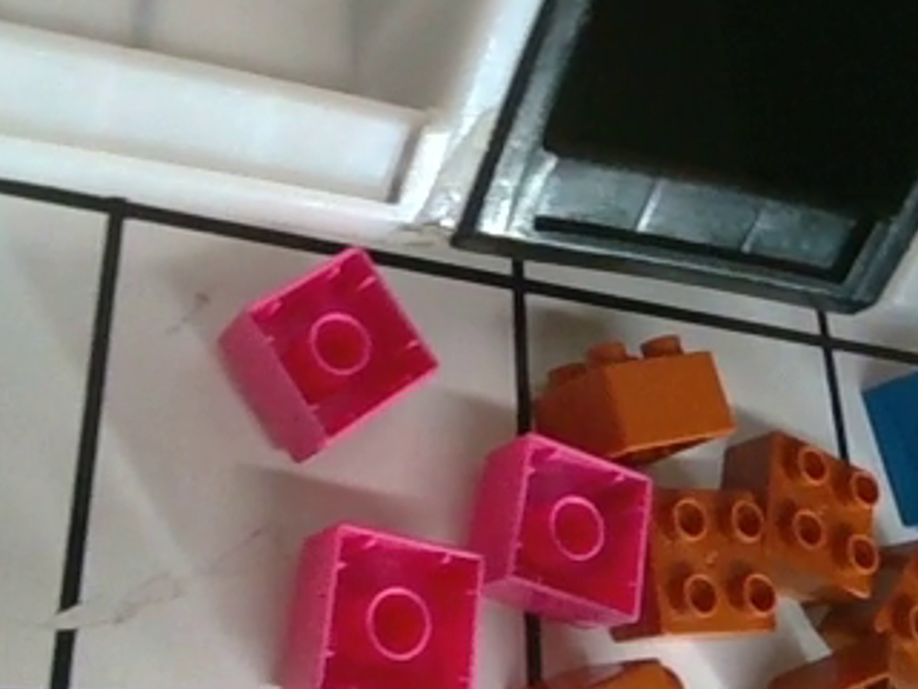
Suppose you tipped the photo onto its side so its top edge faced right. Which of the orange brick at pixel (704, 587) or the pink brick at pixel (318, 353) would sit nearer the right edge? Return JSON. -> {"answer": "the pink brick"}
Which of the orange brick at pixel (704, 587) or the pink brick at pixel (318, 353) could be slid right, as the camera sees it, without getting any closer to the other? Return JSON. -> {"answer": "the orange brick"}
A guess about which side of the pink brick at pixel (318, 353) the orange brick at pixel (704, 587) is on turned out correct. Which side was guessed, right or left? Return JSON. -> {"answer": "right"}
